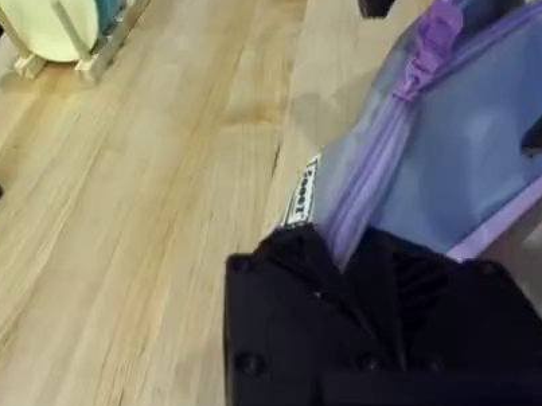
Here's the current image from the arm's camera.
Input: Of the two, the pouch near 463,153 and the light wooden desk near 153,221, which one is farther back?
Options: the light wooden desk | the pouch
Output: the light wooden desk
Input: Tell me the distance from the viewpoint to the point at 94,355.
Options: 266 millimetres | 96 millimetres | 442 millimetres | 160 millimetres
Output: 266 millimetres
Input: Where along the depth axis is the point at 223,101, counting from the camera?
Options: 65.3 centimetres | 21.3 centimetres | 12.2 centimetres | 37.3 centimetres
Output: 37.3 centimetres
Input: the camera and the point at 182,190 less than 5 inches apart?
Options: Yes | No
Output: No
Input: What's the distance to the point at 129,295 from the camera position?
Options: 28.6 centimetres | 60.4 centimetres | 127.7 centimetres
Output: 28.6 centimetres
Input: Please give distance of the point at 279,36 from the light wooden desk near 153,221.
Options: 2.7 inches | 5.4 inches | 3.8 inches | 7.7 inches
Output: 7.7 inches
